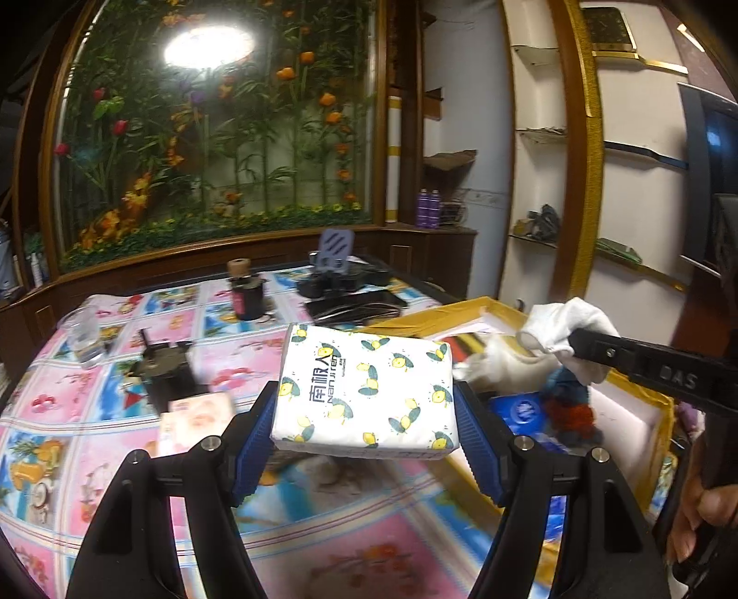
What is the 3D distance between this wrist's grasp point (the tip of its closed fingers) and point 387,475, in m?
0.11

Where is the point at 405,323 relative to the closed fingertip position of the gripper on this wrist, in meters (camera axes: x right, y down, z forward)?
(0.047, -0.018, 0.218)

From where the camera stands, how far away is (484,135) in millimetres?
1409

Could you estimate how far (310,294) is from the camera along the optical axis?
51.5cm

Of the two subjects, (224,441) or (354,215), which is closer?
(224,441)

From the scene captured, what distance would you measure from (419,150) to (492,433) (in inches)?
67.29

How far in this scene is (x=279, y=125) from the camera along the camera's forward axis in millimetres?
1152

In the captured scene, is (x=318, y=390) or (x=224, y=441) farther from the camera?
(x=318, y=390)

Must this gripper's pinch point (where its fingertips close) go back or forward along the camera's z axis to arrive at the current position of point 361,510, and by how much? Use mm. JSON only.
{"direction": "forward", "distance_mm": 33}

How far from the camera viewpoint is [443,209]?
61.49 inches

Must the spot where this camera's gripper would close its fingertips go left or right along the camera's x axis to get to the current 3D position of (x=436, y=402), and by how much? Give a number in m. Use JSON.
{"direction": "right", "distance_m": 0.028}

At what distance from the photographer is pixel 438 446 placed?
3.84 inches

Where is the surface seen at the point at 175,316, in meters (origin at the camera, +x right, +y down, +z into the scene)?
(-0.346, 0.011, 0.425)

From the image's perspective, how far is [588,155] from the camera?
807mm

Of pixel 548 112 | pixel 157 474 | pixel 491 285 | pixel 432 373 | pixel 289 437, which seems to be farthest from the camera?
pixel 491 285

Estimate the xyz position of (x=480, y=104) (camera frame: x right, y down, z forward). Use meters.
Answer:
(0.713, -1.300, 1.336)

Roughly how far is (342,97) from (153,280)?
134.4 centimetres

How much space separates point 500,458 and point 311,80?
5.402 ft

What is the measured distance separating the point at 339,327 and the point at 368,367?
0.30 m

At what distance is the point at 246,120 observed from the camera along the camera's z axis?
1.05 metres

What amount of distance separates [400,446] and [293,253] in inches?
52.81

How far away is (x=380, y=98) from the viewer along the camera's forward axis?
1241mm

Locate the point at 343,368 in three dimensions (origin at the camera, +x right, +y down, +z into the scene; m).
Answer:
(-0.010, 0.023, 0.113)

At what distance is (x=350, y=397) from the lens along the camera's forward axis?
105 millimetres

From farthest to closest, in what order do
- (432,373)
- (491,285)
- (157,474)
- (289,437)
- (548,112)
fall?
(491,285)
(548,112)
(432,373)
(289,437)
(157,474)

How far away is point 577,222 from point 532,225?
0.24 metres

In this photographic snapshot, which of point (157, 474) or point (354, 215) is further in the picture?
point (354, 215)
